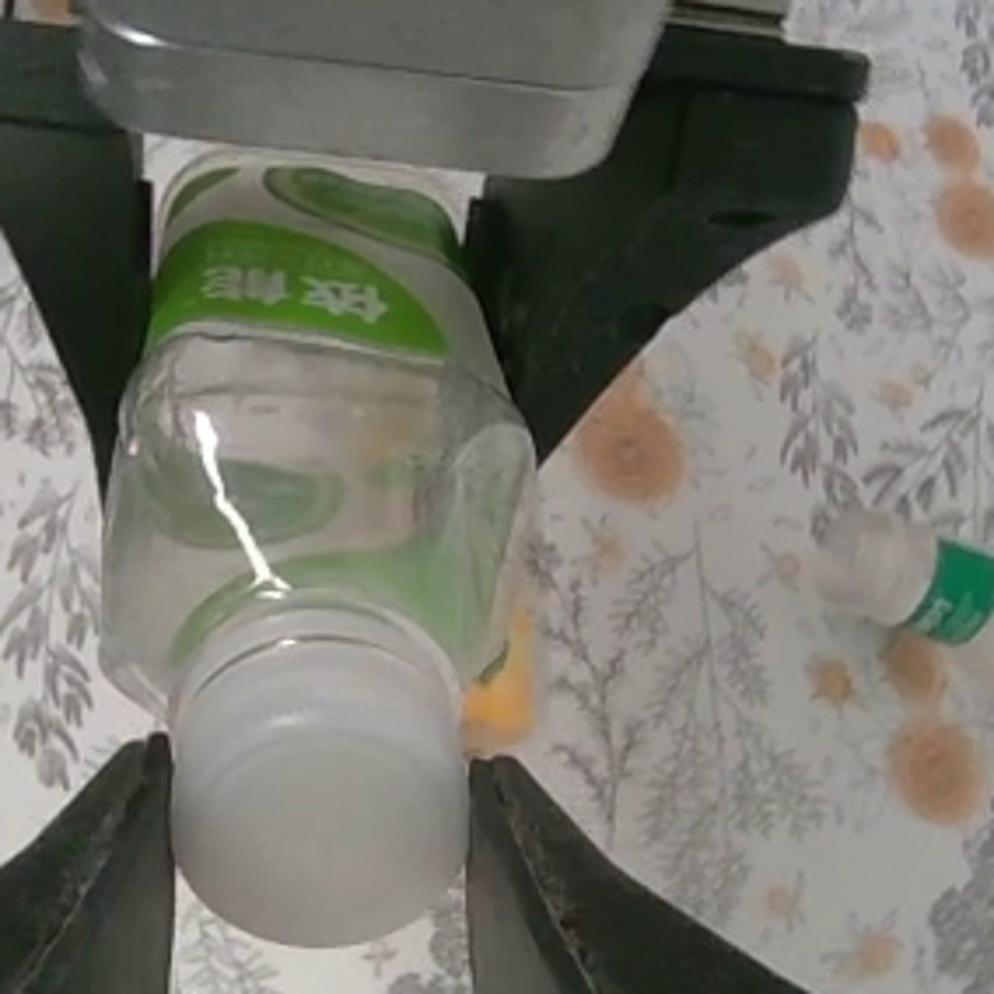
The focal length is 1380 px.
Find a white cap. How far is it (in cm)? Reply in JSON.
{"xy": [316, 715], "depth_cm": 14.6}
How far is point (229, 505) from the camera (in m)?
0.17
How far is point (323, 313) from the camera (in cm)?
18.7
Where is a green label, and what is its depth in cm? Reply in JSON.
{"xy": [953, 610], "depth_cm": 50.6}
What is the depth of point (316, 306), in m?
0.19
